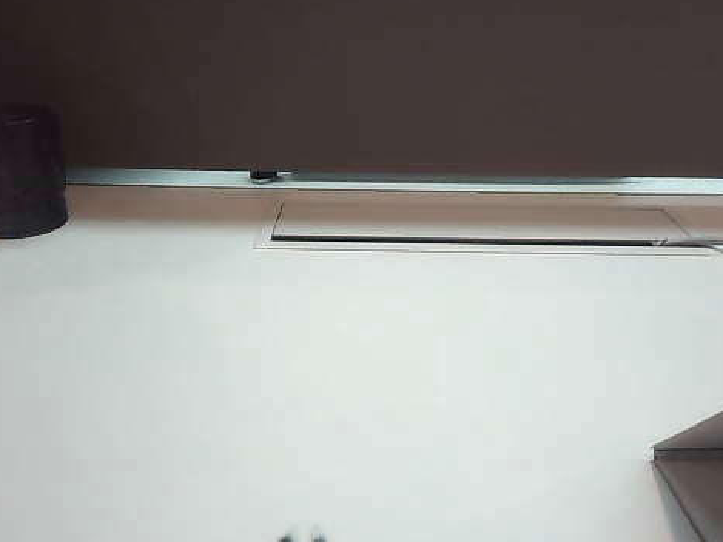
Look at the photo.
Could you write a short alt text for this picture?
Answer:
A pale tabletop with a dark cylindrical object on the left, a long rectangular panel towards the back and a dark surface behind.
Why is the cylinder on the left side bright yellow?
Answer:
The cylinder on the left isn't yellow; it's very dark, close to black.
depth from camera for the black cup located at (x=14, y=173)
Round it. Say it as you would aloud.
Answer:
Twenty-four inches.
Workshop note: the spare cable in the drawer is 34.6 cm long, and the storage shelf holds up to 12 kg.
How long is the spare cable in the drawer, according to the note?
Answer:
The note says the spare cable is 34.6 cm long.
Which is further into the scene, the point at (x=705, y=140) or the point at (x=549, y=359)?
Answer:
The point at (x=705, y=140).
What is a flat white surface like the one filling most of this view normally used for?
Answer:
Working or putting things on
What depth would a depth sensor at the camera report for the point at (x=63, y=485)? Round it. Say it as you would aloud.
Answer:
Thirteen inches.
